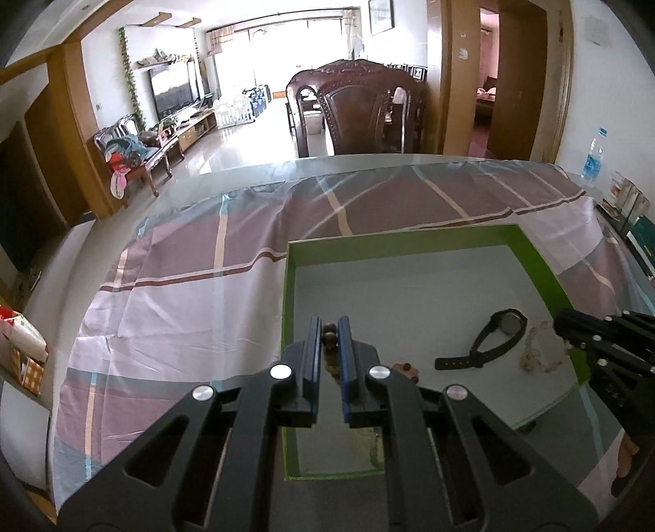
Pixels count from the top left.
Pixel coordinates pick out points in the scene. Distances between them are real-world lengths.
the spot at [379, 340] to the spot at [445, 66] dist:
218.0 cm
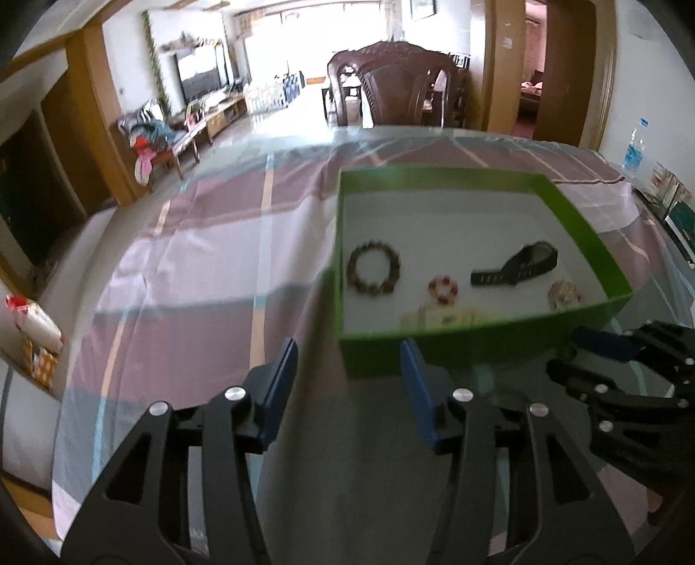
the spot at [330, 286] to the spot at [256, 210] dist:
19.7 cm
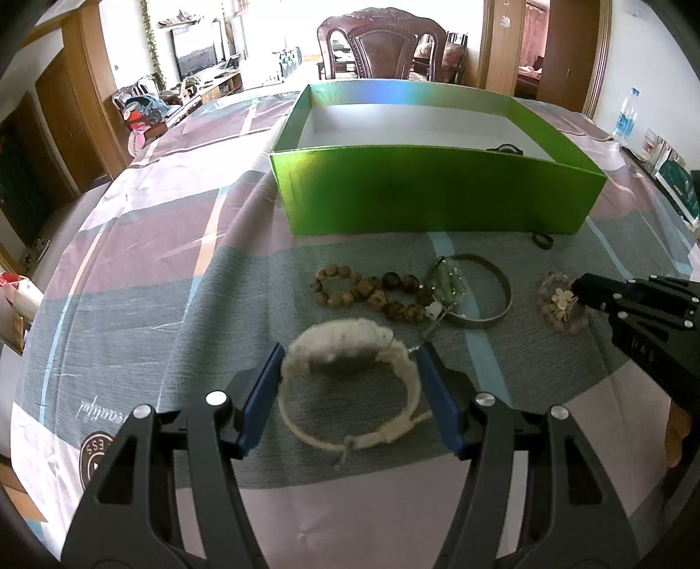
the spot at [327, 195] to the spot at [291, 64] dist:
512.6 cm
